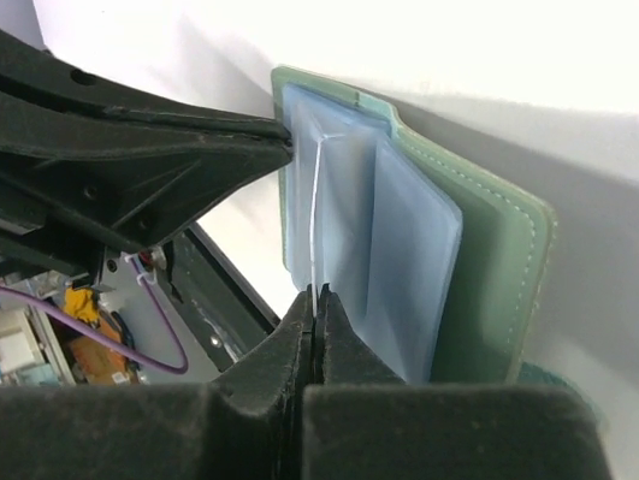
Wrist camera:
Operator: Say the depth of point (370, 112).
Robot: 0.160 m.
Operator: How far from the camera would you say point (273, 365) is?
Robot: I'd estimate 0.088 m.
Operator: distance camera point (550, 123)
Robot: Looks like 0.118 m.
